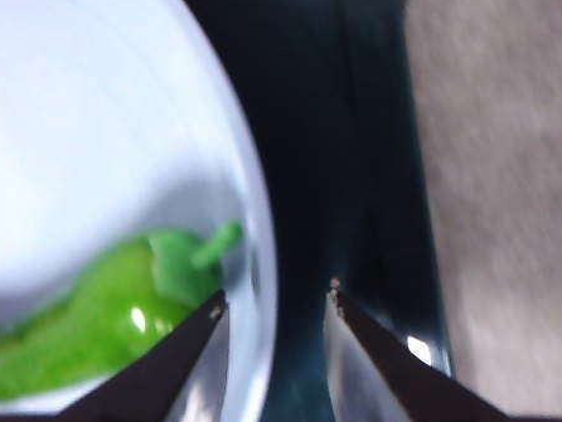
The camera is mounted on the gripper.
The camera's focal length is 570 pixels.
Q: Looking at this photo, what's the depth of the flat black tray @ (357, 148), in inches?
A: 5.3 inches
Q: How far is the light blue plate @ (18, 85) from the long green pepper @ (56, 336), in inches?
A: 3.0 inches
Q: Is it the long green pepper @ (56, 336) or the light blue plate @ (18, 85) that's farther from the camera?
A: the light blue plate
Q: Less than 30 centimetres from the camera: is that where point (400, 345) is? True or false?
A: true
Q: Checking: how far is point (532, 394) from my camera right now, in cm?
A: 13.4 centimetres
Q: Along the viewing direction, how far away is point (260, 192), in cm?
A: 12.5 centimetres
